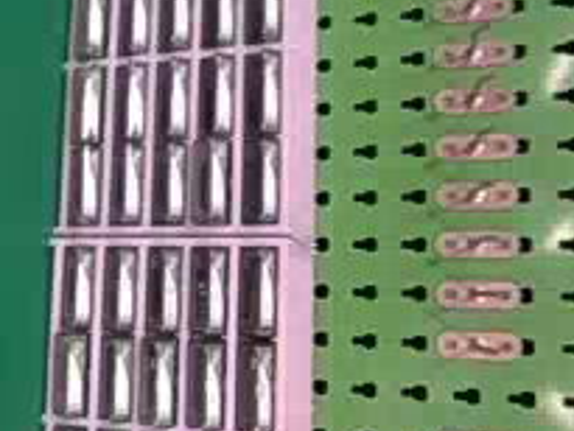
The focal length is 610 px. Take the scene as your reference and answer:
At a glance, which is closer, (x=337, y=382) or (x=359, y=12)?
(x=337, y=382)

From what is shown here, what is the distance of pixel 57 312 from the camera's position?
20.96 inches

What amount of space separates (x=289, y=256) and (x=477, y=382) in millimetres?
241

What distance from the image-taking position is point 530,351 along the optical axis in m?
0.604

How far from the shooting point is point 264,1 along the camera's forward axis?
1.755 ft

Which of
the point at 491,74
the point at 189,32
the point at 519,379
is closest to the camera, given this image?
the point at 189,32

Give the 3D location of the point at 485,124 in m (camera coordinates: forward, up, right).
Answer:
(0.637, 0.093, 0.201)

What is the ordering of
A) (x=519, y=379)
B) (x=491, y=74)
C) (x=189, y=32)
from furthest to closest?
(x=491, y=74) → (x=519, y=379) → (x=189, y=32)

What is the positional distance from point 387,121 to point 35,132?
1.173 feet

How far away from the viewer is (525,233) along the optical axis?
0.615 m

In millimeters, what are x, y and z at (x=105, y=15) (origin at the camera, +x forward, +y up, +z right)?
(563, 190, -173)

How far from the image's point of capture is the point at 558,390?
58.9 cm

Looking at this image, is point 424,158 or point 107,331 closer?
point 107,331

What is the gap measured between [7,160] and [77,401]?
217 millimetres

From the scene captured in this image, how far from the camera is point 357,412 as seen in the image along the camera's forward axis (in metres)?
0.621

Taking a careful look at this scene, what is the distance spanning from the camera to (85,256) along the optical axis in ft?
1.753

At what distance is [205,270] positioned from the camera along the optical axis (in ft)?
1.702

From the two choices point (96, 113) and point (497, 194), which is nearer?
point (96, 113)

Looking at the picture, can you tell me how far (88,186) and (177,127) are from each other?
0.100 m

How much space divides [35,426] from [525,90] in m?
0.572

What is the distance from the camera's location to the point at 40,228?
529 mm

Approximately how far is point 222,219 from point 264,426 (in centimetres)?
17.4

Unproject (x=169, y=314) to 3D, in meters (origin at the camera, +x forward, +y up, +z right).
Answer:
(0.508, -0.085, -0.101)
